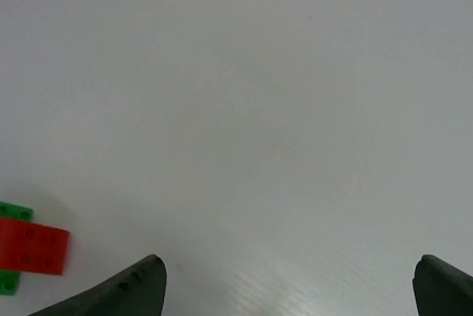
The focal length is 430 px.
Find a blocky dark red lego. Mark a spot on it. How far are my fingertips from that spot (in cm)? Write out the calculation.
Where the fingertips would meet: pixel (288, 265), depth ≈ 14.9 cm
Blocky dark red lego: pixel (1, 243), depth ≈ 26.1 cm
Ahead = object depth - fingertip depth = 26.1 - 14.9 = 11.2 cm
Right of the fingertips ≈ -17.7 cm
Down from the fingertips ≈ 0.5 cm
Total distance = sqrt(ahead^2 + right^2 + down^2) = sqrt(11.2^2 + (-17.7)^2 + 0.5^2) = 21.0 cm
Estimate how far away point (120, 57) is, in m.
0.360
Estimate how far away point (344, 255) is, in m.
0.353
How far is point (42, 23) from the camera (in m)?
0.355
